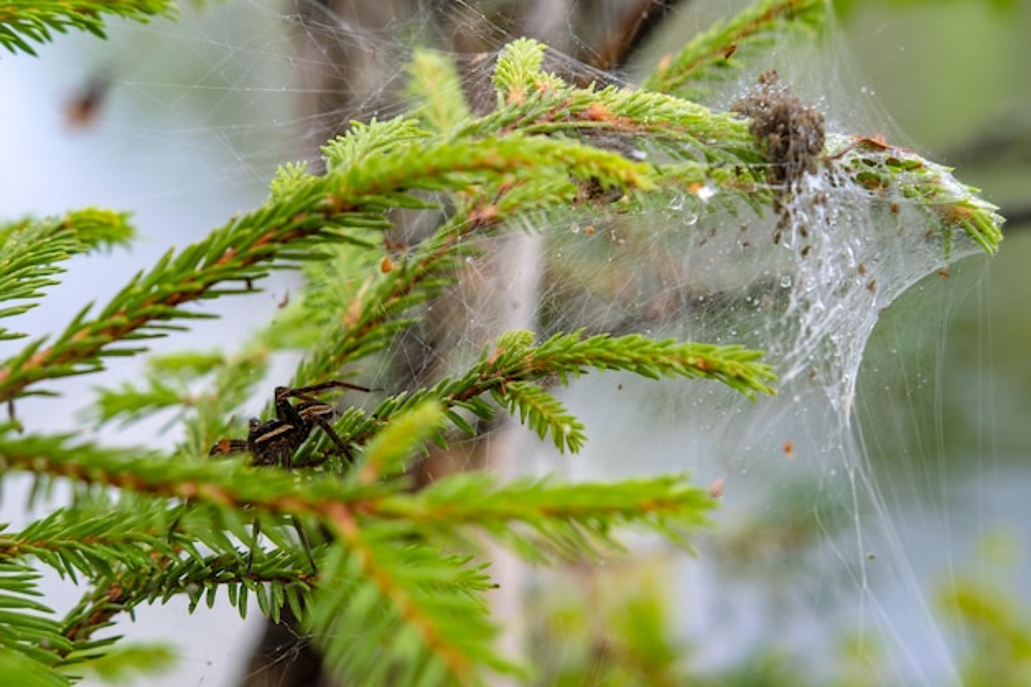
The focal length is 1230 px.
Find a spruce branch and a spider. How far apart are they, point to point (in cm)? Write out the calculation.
Spruce branch: at (554, 513), depth: about 17.3 cm
Spider: at (287, 437), depth: about 24.1 cm
Offset across the image: about 5.0 cm
Depth offset = 24.1 - 17.3 = 6.8 cm
Distance = sqrt(offset across the image^2 + depth offset^2) = sqrt(5.0^2 + 6.8^2) = 8.4 cm
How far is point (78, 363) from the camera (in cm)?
20.1
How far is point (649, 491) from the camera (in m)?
0.174
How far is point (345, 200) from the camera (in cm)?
20.5
